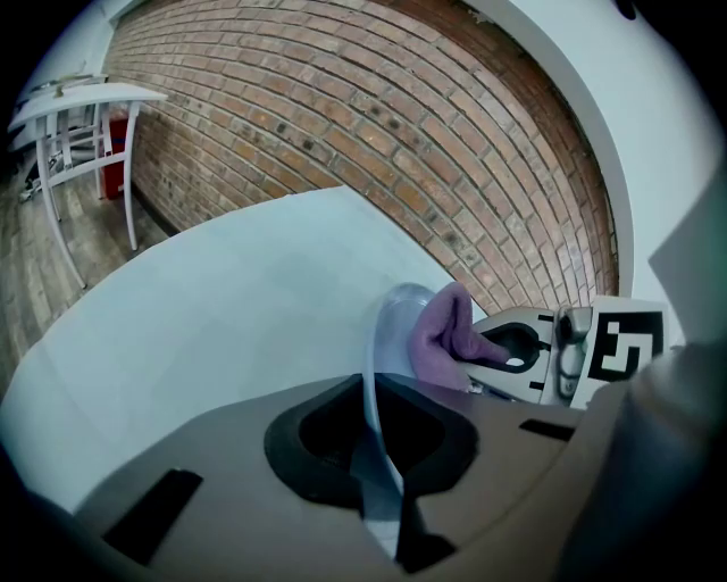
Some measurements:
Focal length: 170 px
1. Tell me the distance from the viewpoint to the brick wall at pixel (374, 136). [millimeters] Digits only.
357
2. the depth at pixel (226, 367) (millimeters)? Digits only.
71
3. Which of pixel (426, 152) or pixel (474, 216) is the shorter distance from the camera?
pixel (426, 152)
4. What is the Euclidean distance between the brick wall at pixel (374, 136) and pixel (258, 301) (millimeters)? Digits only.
486
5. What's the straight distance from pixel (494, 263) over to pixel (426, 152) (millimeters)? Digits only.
403
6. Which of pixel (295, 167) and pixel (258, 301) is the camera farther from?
pixel (295, 167)
